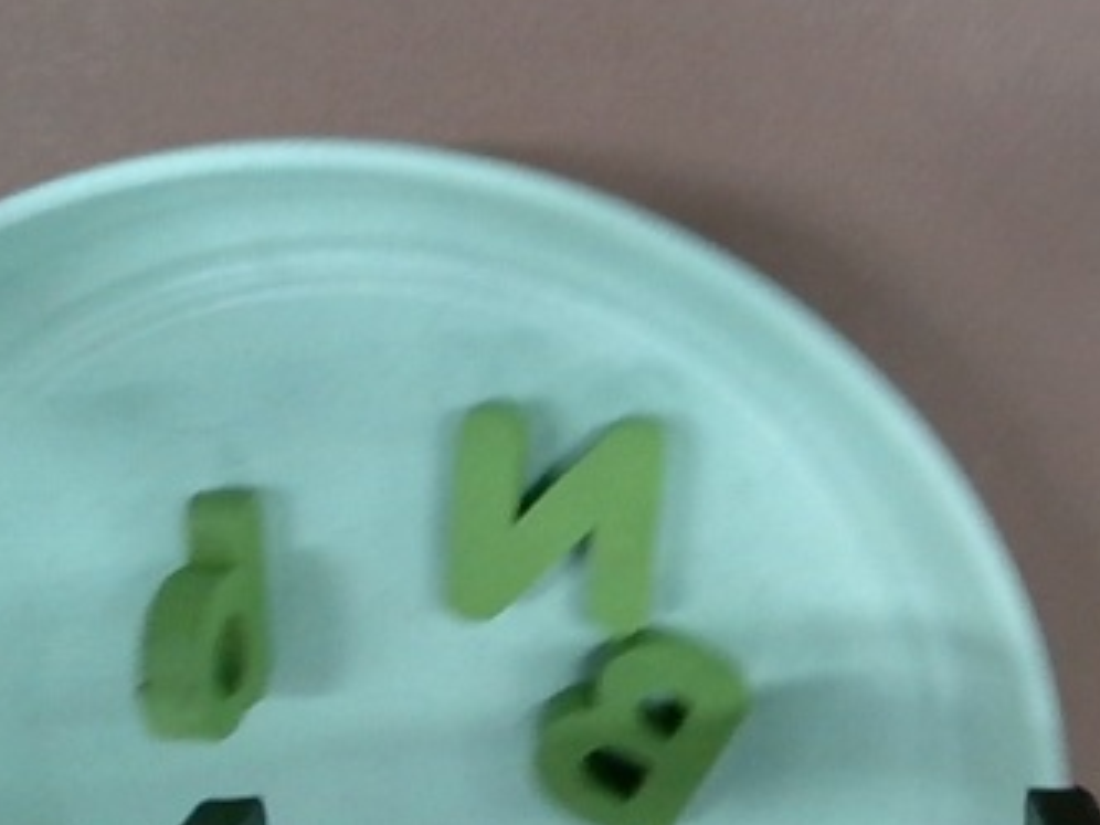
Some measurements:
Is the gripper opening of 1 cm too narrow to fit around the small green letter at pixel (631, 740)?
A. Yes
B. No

A.

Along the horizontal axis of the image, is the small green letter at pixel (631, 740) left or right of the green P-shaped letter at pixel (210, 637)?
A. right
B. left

A.

